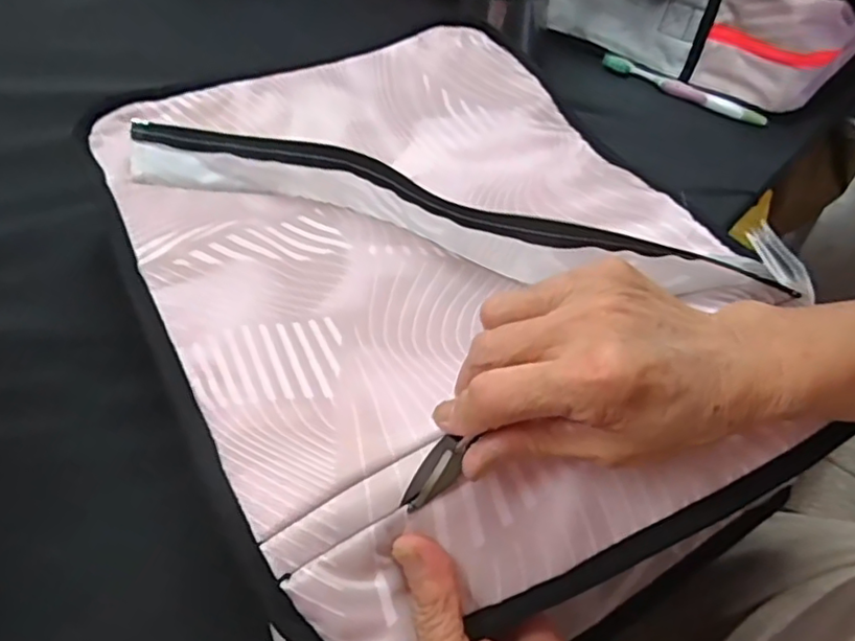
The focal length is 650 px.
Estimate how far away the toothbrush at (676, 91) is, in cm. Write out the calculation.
Opposite edges: (602, 60), (767, 124)
Actual size across the view ≈ 19.5 cm
Size in the image = √((767 − 602)² + (124 − 60)²) = 177 px
Distance from the camera = focal length × actual size ÷ size in the image = 650 × 19.5 ÷ 177 = 71.6 cm
